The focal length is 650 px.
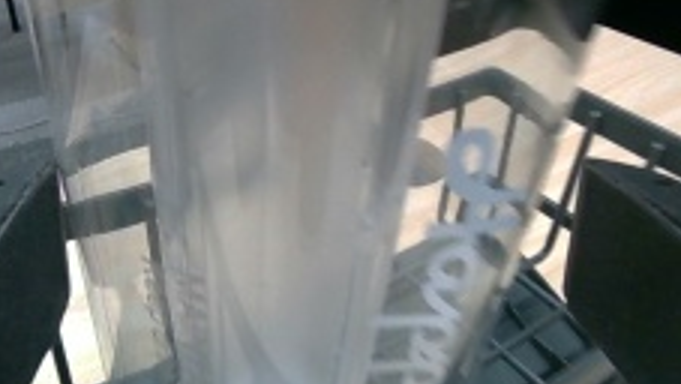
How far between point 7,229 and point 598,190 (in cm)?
7.9

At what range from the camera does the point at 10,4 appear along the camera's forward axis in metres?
1.990

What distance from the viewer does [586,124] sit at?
200 millimetres

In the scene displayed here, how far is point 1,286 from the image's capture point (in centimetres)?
7.3

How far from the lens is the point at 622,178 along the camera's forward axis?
0.311ft

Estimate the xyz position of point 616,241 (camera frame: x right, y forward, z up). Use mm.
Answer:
(37, 93, -6)

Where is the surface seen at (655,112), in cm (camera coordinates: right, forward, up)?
(19.0, 41.5, 4.9)

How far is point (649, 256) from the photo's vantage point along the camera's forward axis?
86mm

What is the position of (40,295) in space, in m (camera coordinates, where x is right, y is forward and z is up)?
(-0.040, 0.084, -0.014)

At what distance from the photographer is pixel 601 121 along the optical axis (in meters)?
0.197

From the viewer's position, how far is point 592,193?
0.097 m

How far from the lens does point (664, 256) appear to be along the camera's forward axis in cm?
8.4

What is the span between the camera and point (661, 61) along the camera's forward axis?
476 mm
